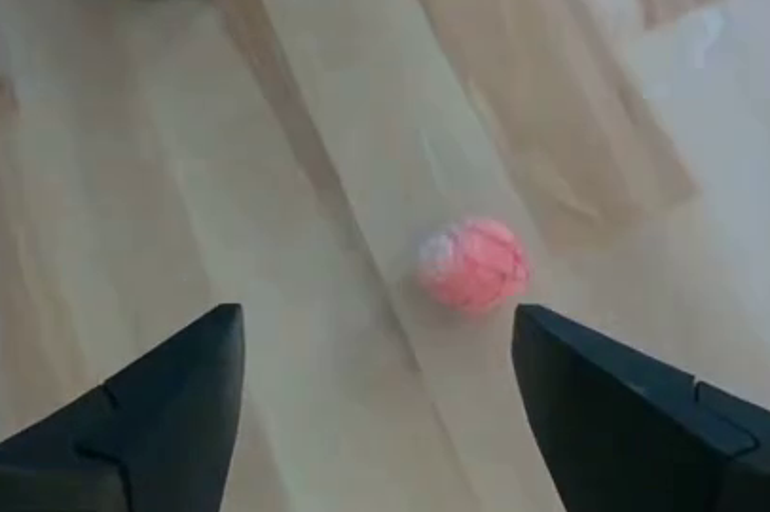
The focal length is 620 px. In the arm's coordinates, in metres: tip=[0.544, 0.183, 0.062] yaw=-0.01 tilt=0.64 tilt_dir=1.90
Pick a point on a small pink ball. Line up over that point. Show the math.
Small pink ball: pixel (475, 266)
Going straight down, the gripper lands at: (431, 350)
Gap right in the image ≈ 0.014 m
Gap up in the image ≈ 0.020 m
Image right, in the arm's axes = (cos(yaw), sin(yaw)) = (cos(-0.01), sin(-0.01)) = (1.000, -0.010)
Image up, in the arm's axes = (-sin(yaw), cos(yaw)) = (0.010, 1.000)
Move = gap right * image right + gap up * image up = 0.014 * (1.000, -0.010) + 0.020 * (0.010, 1.000) = (0.014, 0.020) m
Goal = tip + move = (0.544, 0.183) + (0.014, 0.020) = (0.558, 0.203) m
Distance to move = sqrt(0.014^2 + 0.020^2) = 0.024 m
Lined up before the move (within 0.02 m)? 0.024 >= 0.02, so no
